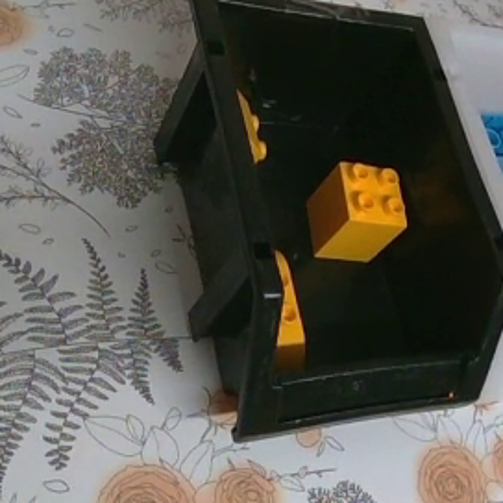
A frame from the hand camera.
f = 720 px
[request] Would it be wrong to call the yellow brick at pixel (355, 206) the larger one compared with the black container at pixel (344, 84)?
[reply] yes
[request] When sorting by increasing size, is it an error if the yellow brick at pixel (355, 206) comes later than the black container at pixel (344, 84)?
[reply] yes
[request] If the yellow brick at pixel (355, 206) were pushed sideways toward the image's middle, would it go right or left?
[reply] left
